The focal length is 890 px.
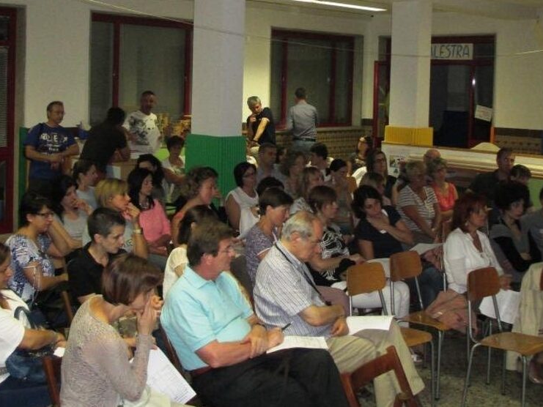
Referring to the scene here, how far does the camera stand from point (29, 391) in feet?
12.4

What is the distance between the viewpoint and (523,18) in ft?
43.1

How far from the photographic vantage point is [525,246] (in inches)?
246

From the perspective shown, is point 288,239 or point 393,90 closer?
point 288,239

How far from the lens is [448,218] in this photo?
25.7ft

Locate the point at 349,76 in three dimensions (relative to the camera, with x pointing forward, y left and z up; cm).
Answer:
(1541, -136, 221)

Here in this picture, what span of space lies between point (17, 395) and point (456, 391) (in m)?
2.71

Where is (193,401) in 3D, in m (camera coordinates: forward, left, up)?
(3.99, 0.35, -0.89)

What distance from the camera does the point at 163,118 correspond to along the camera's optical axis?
11.9 m

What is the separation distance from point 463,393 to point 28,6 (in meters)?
6.83

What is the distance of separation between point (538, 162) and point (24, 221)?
25.5 ft

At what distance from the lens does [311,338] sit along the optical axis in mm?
4136

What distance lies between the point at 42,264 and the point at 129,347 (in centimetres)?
135

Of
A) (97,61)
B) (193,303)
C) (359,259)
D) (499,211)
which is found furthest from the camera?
(97,61)

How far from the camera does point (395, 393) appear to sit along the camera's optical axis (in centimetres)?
445

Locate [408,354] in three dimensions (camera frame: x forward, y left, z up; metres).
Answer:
(4.66, -0.72, -0.79)

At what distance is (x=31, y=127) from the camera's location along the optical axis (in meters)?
9.88

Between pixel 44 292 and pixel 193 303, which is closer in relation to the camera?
pixel 193 303

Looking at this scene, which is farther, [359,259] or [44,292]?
[359,259]

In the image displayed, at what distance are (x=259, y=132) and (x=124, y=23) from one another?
2220mm

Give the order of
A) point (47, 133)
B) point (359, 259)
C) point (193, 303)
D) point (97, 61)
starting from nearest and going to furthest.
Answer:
point (193, 303) < point (359, 259) < point (47, 133) < point (97, 61)

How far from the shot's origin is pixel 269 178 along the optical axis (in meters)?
7.22

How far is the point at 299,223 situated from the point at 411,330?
109cm
